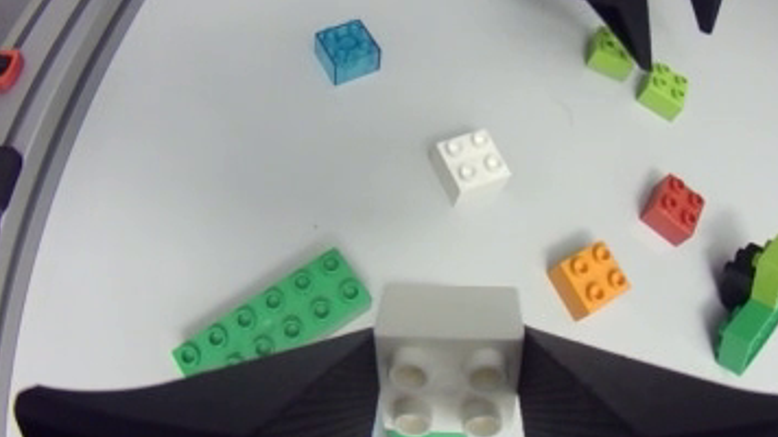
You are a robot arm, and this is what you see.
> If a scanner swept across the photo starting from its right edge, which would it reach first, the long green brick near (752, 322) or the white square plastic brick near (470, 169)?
The long green brick.
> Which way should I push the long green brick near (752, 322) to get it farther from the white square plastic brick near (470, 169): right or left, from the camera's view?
Right.
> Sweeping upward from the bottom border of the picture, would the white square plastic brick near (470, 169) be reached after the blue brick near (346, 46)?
No.
